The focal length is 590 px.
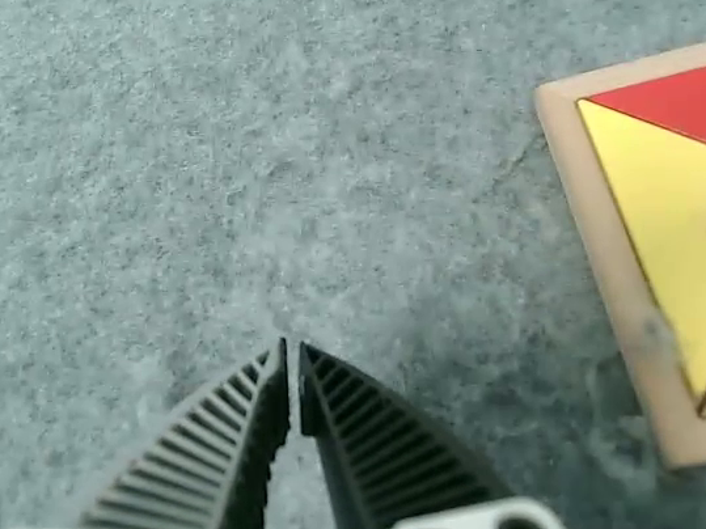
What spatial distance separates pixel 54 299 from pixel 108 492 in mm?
131

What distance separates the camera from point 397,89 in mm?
201

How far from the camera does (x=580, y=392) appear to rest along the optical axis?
0.157 m

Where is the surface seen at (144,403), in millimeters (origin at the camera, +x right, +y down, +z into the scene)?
(-63, 42, 179)

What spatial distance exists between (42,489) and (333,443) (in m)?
0.123

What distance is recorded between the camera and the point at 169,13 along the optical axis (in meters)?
0.236

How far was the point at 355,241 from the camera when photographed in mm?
185

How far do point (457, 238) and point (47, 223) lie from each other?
14.3cm

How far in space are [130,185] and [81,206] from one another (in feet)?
0.061

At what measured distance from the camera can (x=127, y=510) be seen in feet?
0.270

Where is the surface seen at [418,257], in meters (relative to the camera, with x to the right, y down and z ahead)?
(0.020, -0.002, 0.179)

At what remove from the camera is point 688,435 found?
0.452 feet

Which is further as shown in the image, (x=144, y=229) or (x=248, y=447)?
(x=144, y=229)

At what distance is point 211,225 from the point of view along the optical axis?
0.197m

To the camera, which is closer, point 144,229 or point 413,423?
point 413,423

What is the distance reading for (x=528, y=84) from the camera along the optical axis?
19.0 cm

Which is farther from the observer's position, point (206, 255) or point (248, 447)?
point (206, 255)

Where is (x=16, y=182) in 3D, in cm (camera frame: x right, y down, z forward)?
(-12.5, -3.0, 21.9)

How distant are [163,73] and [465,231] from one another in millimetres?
132

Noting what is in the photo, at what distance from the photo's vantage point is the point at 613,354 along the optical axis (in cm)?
15.9

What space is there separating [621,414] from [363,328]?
0.232ft
